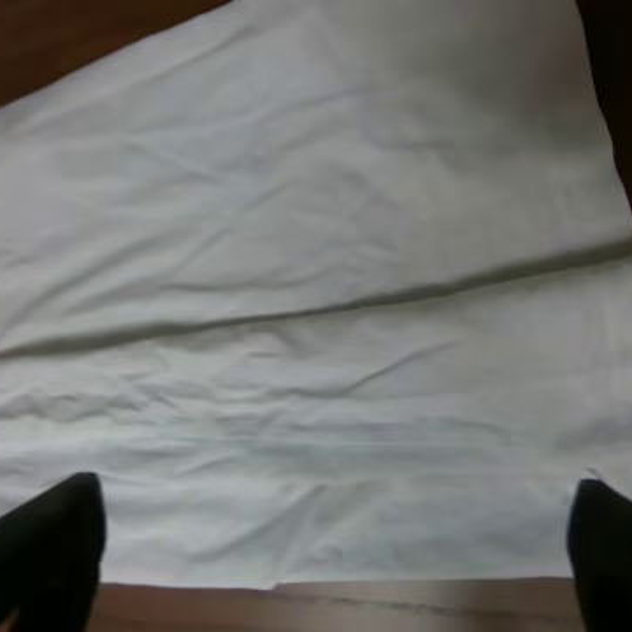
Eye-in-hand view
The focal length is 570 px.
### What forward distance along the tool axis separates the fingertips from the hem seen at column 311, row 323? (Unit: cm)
17

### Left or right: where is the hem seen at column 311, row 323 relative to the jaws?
left

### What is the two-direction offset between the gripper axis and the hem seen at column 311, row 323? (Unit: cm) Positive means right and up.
[-1, -4]

